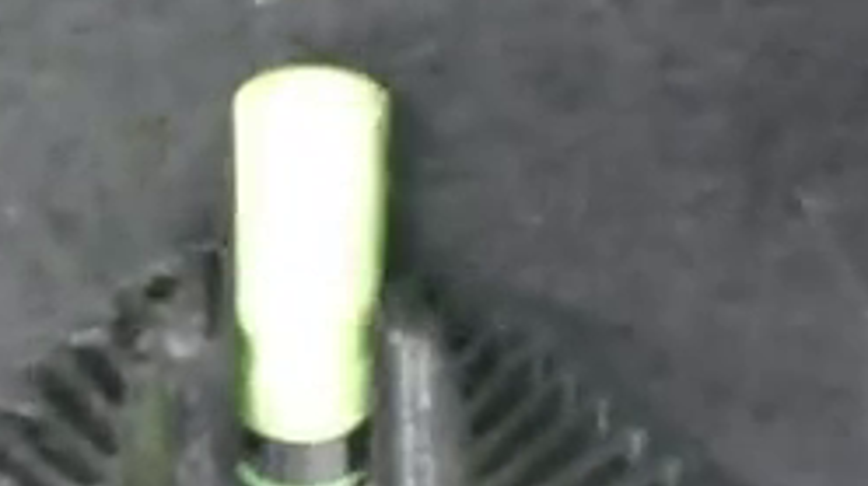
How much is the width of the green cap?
1.1 cm
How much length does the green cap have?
2.8 cm
